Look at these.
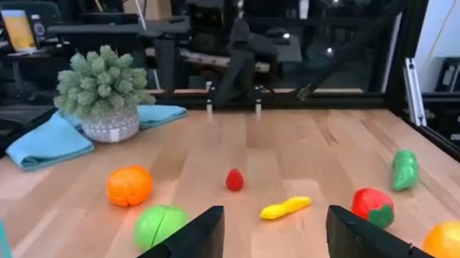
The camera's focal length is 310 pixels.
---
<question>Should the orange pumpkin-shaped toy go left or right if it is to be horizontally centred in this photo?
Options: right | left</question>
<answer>right</answer>
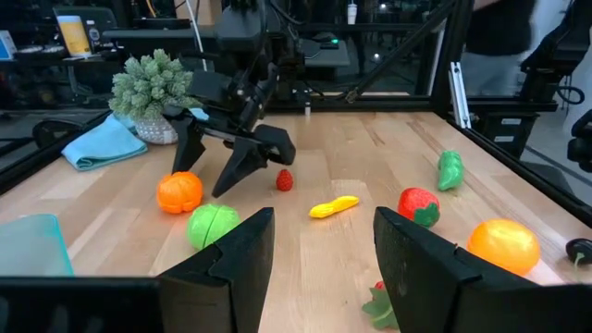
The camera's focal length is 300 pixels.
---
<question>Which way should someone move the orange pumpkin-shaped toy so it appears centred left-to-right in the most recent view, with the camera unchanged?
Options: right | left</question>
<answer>right</answer>
